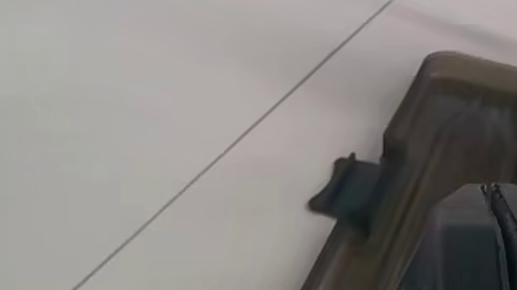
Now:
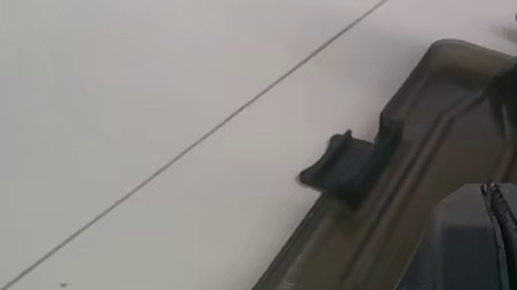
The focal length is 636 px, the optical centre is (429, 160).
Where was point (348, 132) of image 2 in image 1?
[352, 155]
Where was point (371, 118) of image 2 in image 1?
[374, 139]
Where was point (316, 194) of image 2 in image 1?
[330, 222]
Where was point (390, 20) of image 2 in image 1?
[385, 33]
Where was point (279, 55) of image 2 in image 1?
[278, 76]
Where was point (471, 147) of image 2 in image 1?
[477, 160]
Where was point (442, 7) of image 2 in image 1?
[435, 17]
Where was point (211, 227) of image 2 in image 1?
[227, 258]
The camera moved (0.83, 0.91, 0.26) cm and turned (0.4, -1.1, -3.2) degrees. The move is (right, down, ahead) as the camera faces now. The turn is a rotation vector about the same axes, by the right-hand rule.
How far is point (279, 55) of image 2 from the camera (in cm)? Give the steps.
In image 1: (278, 76)
Lens distortion: small
Corrected for the turn = (278, 76) rotated by (-0.4, 1.1, 3.2) degrees = (296, 73)
Parallax in y = 73 − 55 = 18 px
Pixels from centre = 73 − 160 = -87 px
Depth = (focal length × move down − pixels from centre × move ahead) ÷ parallax = (636 × 0.91 − (-87) × 0.26) ÷ 18 = (578.76 − (-22.62)) ÷ 18 = 601.38 ÷ 18 = 33.4 cm
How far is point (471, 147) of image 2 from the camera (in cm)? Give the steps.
In image 1: (477, 160)
Lens distortion: small
Corrected for the turn = (477, 160) rotated by (-0.4, 1.1, 3.2) degrees = (489, 167)
Parallax in y = 167 − 147 = 20 px
Pixels from centre = 167 − 160 = 7 px
Depth = (focal length × move down − pixels from centre × move ahead) ÷ parallax = (636 × 0.91 − 7 × 0.26) ÷ 20 = (578.76 − 1.82) ÷ 20 = 576.94 ÷ 20 = 28.8 cm
